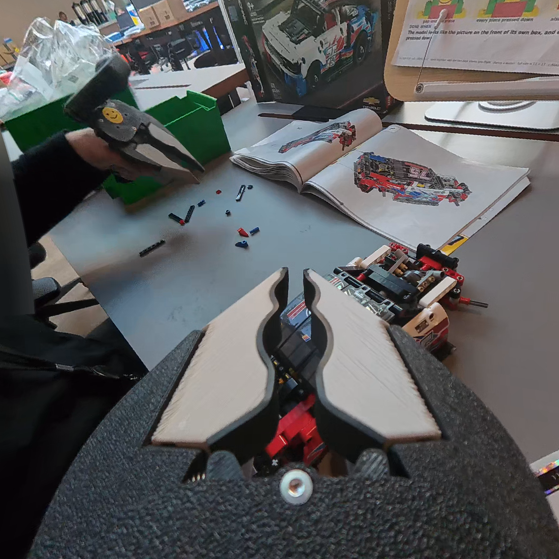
Prompt: Tell me how much more distant the bin @ (192, 123) is than the point at (369, 119). Use mm. Tell me briefly.
Response: By about 139 mm.

Prompt: what's the real distance the point at (283, 147) to the bin @ (192, 123)
Use mm. Tell me briefly.
Response: They're about 206 mm apart.

Prompt: depth from camera for the point at (91, 20)
Use mm. Tell me briefly.
Response: Estimated at 5116 mm.

Prompt: Measure the straight-line distance from the point at (46, 130) to the point at (205, 337). Use mm. Tell me briefly.
Response: Somewhere around 891 mm.

